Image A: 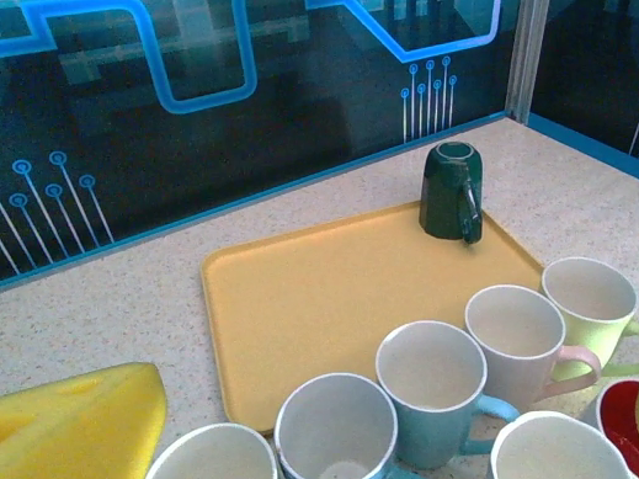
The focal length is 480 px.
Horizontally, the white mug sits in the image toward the right.
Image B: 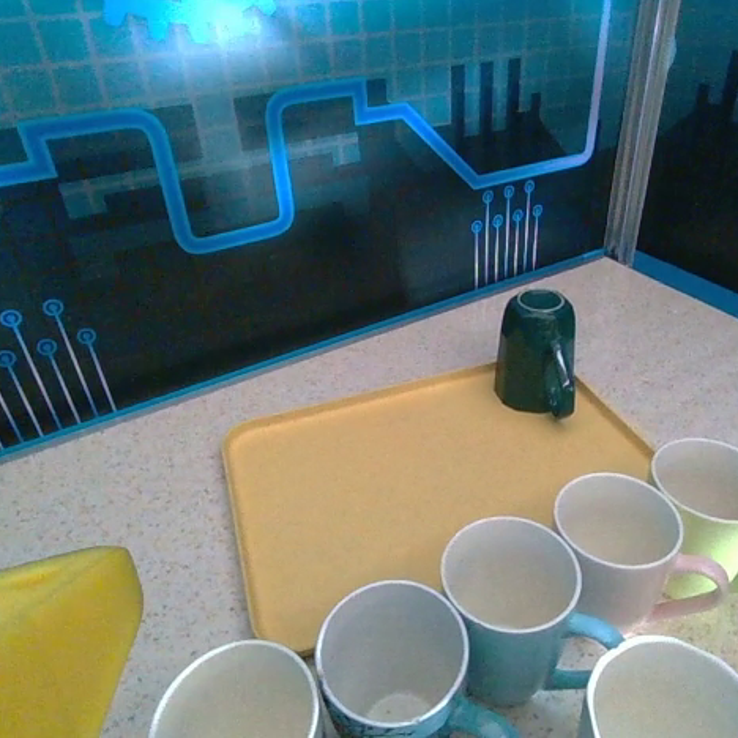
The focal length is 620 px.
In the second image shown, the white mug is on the left.
